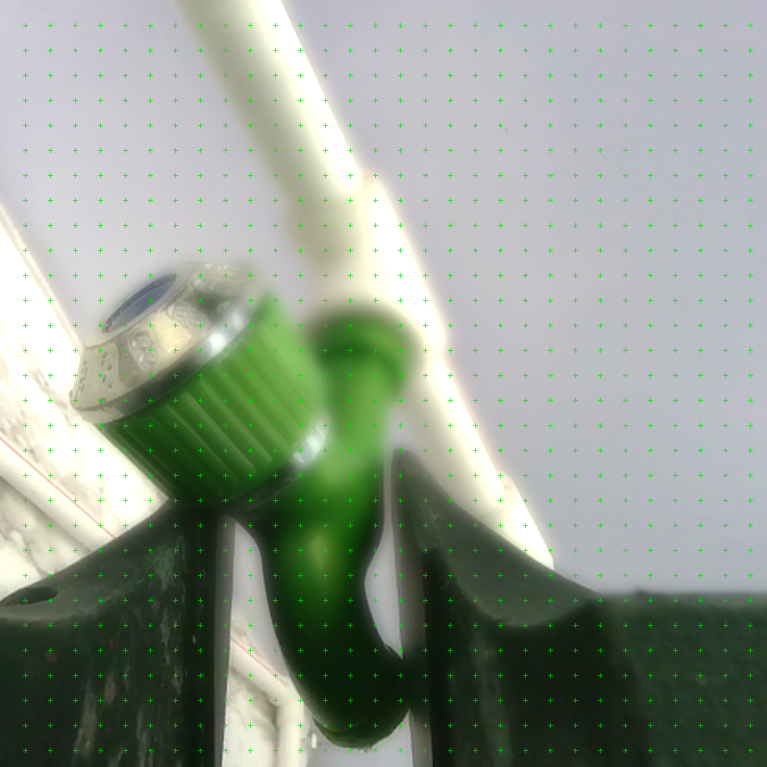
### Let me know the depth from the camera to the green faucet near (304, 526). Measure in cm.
Estimated at 11.3 cm.

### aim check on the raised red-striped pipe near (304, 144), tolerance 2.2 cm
No.

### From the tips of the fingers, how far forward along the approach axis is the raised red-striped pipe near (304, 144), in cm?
8.0 cm in the pointing direction.

